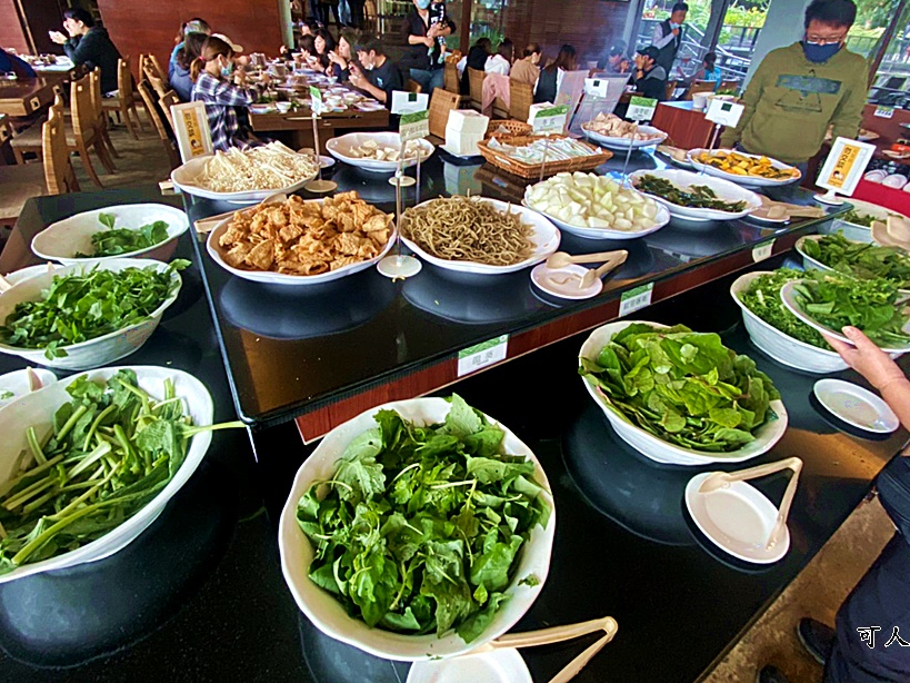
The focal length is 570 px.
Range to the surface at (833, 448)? 98.6 centimetres from the camera.
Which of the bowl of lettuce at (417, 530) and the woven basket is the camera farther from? The woven basket.
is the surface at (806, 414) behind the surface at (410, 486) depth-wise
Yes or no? Yes.
